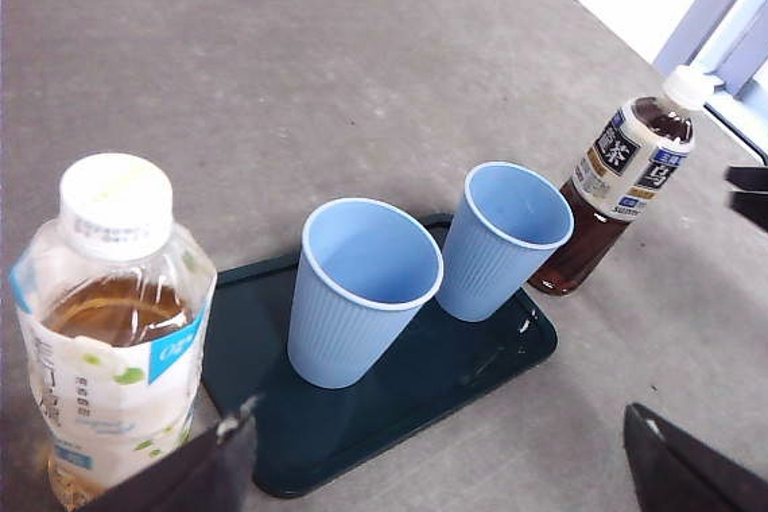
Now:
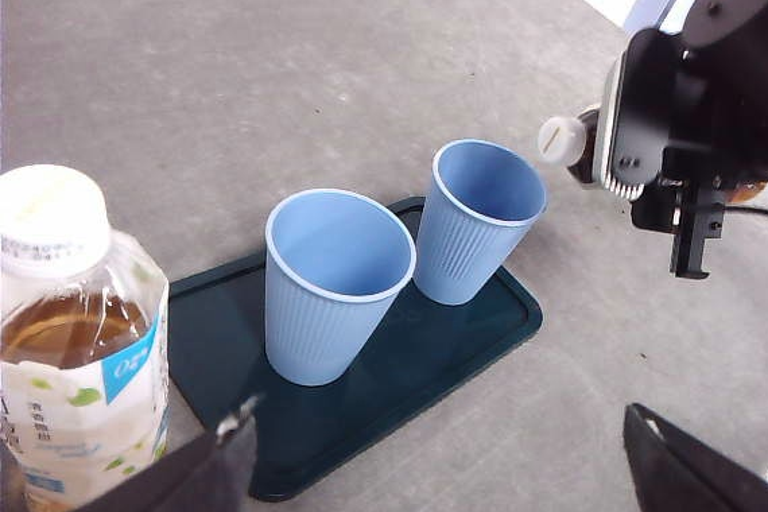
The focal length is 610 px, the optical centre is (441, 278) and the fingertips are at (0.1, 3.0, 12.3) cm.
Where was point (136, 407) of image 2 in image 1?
[172, 391]
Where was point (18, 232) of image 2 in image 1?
[92, 214]
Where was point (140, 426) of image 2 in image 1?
[173, 410]
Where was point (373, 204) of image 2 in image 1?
[406, 216]
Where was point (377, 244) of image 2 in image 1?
[407, 255]
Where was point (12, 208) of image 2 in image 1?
[89, 191]
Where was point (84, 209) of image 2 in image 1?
[152, 197]
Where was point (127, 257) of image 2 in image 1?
[181, 247]
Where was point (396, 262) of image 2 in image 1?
[424, 274]
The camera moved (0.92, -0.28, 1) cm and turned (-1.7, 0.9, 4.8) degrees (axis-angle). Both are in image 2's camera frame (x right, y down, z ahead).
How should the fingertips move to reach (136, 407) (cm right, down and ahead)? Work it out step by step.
In image 1: (172, 391)
Lens distortion: small
With the camera's turn undone = (172, 391) rotated by (1.7, -0.9, -4.8) degrees = (172, 396)
Shift in x = 172 - 136 = 36 px
Pixels from centre = 172 - 441 = -269 px
Depth = (focal length × move right - pixels from centre × move ahead) / shift = (610 × 0.92 - (-269) × 1) / 36 = (561.2 - (-269)) / 36 = 830.2 / 36 = 23.1 cm
Right of the camera ≈ -11.4 cm
Down from the camera ≈ 4.9 cm
Offset = (right, down, depth) - fingertips = (-11.4, 4.9, 23.1) - (0.1, 3.0, 12.3) = (-11.5, 1.9, 10.8) cm
Is that point where the fingertips would close? no
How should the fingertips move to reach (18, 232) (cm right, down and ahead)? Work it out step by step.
In image 1: (92, 214)
Lens distortion: small
With the camera's turn undone = (92, 214) rotated by (1.7, -0.9, -4.8) degrees = (73, 225)
Shift in x = 73 - 18 = 55 px
Pixels from centre = 73 - 441 = -368 px
Depth = (focal length × move right - pixels from centre × move ahead) / shift = (610 × 0.92 - (-368) × 1) / 55 = (561.2 - (-368)) / 55 = 929.2 / 55 = 16.9 cm
Right of the camera = (x - centre x) × depth / focal length = (18 - 441) × 16.9 / 610 = -11.7 cm
Down from the camera = (y - centre y) × depth / focal length = (232 - 278) × 16.9 / 610 = -1.3 cm
Offset = (right, down, depth) - fingertips = (-11.7, -1.3, 16.9) - (0.1, 3.0, 12.3) = (-11.8, -4.3, 4.6) cm
Is that point where the fingertips would close? no
